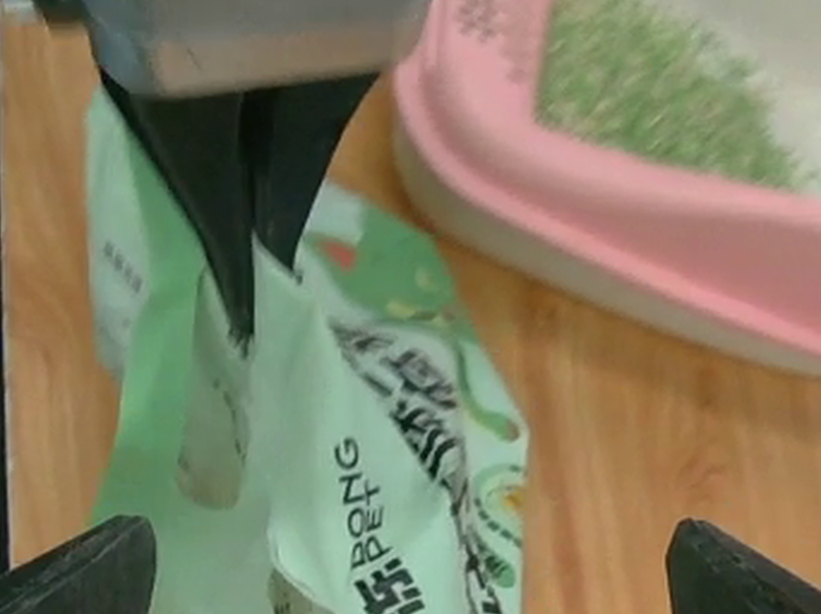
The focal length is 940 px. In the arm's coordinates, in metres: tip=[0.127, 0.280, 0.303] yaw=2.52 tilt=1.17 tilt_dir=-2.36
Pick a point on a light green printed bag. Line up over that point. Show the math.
Light green printed bag: at (325, 478)
Going straight down, the gripper lands at: (288, 594)
Error right in the picture ≈ 0.007 m
Error up in the picture ≈ 0.028 m
Picture right, in the arm's axes = (cos(yaw), sin(yaw)) = (cos(2.52), sin(2.52)) = (-0.813, 0.582)
Picture up, in the arm's axes = (-sin(yaw), cos(yaw)) = (-0.582, -0.813)
Move = error right · picture right + error up · picture up = 0.007 · (-0.813, 0.582) + 0.028 · (-0.582, -0.813) = (-0.022, -0.019) m
Target = tip + move = (0.127, 0.280) + (-0.022, -0.019) = (0.105, 0.261) m
Distance to move = √((-0.022)² + (-0.019)²) = 0.029 m
Lined up to begin with (within 0.02 m)? 0.029 ≥ 0.02, so no
